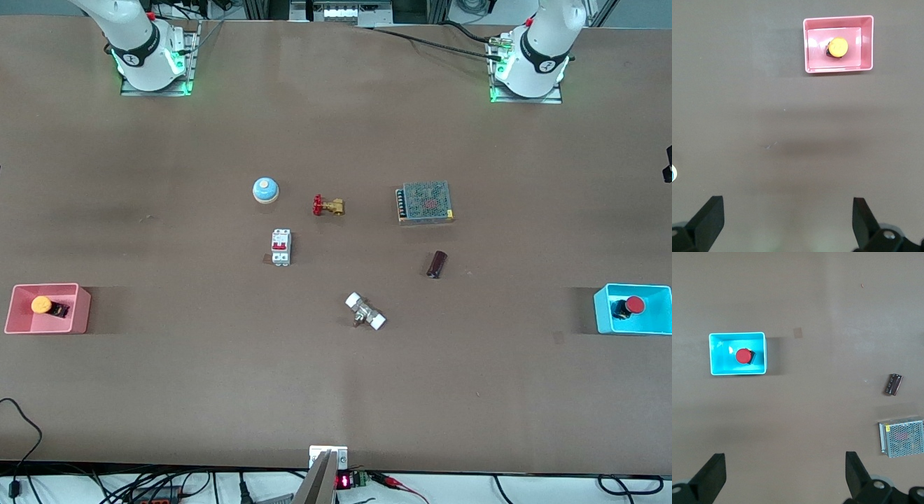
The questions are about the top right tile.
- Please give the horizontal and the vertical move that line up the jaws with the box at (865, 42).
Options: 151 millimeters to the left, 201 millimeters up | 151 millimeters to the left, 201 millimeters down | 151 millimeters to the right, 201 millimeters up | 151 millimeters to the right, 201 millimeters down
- 151 millimeters to the right, 201 millimeters up
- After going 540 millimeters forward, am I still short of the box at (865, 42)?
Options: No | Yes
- No
